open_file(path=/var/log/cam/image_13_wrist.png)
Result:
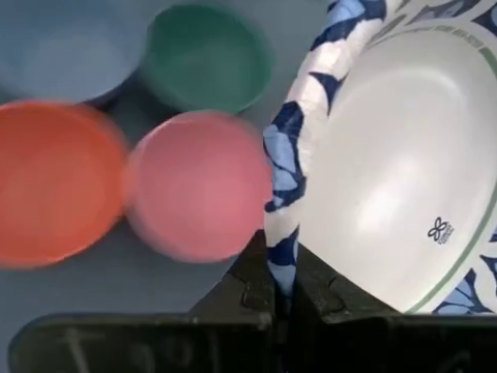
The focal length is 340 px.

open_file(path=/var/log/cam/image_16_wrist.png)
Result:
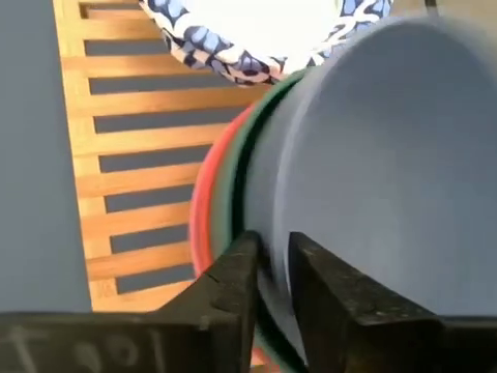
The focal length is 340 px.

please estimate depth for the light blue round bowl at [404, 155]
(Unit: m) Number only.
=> 0.163
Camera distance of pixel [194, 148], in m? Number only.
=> 0.240
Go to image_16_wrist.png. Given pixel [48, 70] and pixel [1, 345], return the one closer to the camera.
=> pixel [1, 345]
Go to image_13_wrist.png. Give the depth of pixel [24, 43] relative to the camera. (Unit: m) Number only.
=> 0.401
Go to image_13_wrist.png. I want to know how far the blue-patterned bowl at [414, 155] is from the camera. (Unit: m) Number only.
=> 0.175
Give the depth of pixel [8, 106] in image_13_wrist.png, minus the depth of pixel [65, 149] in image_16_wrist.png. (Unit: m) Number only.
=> -0.051
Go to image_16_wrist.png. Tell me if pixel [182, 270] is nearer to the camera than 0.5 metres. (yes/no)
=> yes
